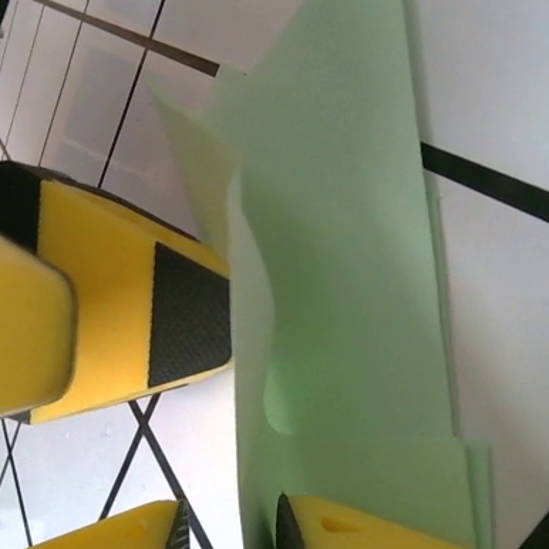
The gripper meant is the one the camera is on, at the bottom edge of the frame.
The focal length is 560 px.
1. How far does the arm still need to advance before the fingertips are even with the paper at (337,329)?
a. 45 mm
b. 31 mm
b
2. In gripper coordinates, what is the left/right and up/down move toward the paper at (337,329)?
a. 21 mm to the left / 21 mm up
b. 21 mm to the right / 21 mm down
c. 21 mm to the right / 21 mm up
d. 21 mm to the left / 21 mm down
c
